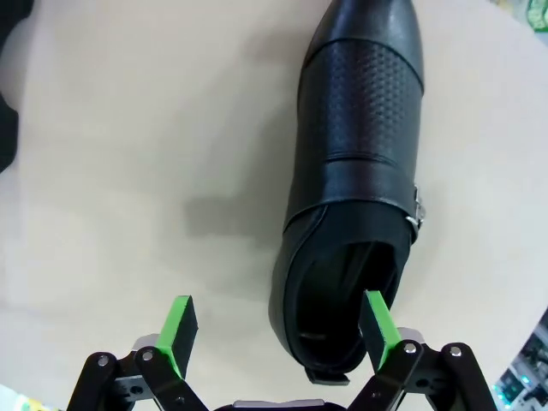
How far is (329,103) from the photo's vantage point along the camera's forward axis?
0.159 m

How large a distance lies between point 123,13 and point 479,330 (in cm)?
49.9

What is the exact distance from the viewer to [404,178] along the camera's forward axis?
0.152 m

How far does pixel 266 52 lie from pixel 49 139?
0.178 meters

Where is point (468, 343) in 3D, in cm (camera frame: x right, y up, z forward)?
(25.6, -17.3, 32.9)

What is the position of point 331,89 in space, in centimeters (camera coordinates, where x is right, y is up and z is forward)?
(3.1, 6.7, 16.0)

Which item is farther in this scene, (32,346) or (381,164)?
(32,346)

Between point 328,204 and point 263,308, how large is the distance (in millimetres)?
158

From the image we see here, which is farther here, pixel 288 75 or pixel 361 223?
pixel 288 75

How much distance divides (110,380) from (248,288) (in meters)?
0.181

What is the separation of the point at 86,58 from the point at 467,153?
0.314 meters

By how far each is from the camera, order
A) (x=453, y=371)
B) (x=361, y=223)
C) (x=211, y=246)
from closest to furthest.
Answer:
(x=453, y=371)
(x=361, y=223)
(x=211, y=246)

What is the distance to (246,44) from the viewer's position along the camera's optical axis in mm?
189

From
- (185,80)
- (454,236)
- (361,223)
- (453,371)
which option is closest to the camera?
(453,371)

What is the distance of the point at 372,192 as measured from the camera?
0.140 m

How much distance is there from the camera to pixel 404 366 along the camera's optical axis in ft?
0.267

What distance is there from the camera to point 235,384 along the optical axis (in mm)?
306

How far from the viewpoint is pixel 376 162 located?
0.480 feet

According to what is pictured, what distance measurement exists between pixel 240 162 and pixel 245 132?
2.2 centimetres

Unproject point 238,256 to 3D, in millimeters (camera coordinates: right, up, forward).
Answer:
(-29, -35, 247)

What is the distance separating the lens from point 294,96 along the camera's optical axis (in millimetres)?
205

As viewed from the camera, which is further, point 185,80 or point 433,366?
point 185,80

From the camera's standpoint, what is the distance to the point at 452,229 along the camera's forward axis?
25.9 cm
